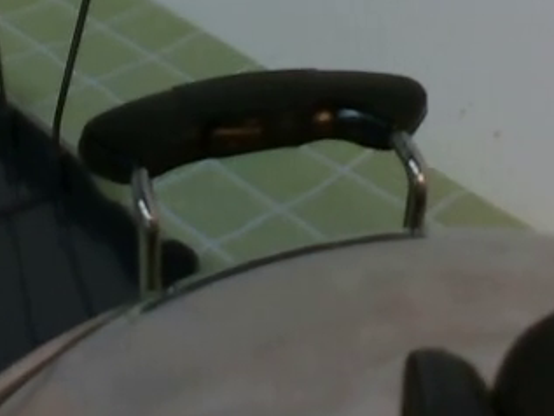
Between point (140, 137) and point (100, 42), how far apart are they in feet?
1.202

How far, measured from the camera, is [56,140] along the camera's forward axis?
49.7 centimetres

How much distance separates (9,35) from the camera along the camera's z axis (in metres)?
0.591

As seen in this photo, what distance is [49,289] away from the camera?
429 mm

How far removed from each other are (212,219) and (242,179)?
0.107ft

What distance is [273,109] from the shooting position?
249 millimetres

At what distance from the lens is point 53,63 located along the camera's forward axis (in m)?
0.569

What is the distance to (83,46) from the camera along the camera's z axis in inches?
23.10

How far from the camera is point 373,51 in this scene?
1.756ft

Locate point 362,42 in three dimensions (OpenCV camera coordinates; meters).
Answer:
(0.044, -0.084, 0.537)

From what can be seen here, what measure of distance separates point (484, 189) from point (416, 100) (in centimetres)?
26.6

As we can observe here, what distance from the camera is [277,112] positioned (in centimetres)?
25.0

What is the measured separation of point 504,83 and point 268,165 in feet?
0.377

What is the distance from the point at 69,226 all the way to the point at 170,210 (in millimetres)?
46

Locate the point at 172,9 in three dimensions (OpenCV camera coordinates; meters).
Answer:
(-0.063, -0.120, 0.633)

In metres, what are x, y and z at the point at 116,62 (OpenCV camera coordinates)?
(-0.088, -0.080, 0.574)

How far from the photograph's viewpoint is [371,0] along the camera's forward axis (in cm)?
52.0
